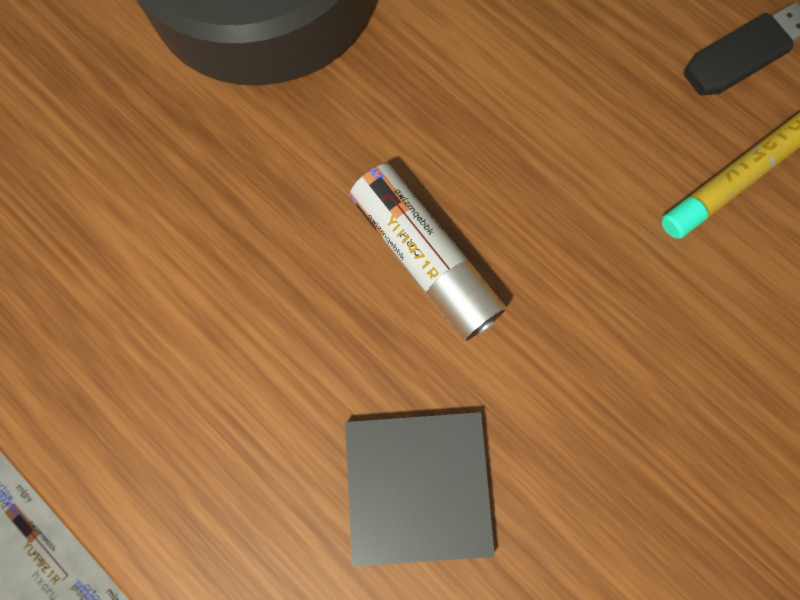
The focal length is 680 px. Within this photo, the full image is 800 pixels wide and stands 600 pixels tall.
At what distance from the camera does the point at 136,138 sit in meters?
0.255

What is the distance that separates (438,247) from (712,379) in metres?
0.103

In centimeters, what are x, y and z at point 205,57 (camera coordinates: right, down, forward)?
(-6.9, -8.6, 24.0)

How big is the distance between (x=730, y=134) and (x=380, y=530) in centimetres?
18.7

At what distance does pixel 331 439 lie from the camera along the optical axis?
228 mm

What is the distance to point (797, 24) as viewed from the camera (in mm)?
249

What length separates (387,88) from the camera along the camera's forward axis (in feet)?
0.840

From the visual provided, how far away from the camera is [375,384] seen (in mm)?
232

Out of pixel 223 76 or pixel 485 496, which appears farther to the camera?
pixel 223 76

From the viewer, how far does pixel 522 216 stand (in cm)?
24.3

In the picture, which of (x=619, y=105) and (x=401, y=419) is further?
(x=619, y=105)

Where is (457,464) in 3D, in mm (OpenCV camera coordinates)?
(19, 53, 220)

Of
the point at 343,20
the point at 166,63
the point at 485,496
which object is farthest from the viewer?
the point at 166,63

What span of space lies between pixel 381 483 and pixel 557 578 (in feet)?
0.209

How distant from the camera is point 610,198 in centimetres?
24.3

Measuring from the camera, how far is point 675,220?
231 millimetres

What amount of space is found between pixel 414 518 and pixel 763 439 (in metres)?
0.118

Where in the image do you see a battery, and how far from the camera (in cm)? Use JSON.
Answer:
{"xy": [427, 252], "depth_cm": 22.2}

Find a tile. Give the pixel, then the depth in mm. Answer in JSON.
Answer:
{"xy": [418, 490], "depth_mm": 218}
